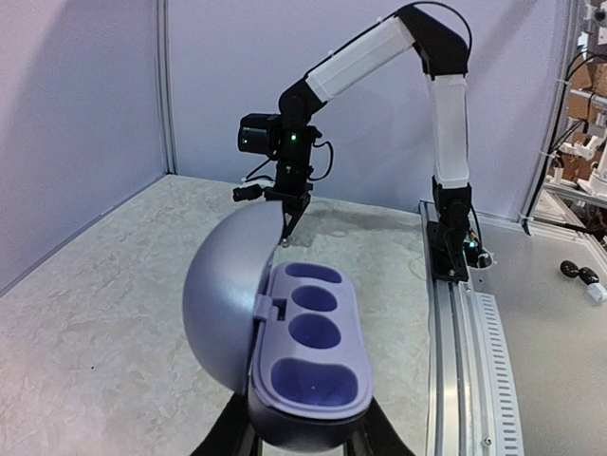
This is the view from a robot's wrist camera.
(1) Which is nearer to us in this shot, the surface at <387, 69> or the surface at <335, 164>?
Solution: The surface at <387, 69>.
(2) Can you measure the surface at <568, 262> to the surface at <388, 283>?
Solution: It's about 17.6 inches.
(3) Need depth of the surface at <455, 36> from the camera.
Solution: 14.6 inches or so.
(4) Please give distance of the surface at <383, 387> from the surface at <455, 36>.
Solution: I get 18.8 inches.
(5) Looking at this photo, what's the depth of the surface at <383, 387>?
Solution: About 13.7 inches from the camera.
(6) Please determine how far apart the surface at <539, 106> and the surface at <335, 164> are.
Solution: roughly 21.2 inches
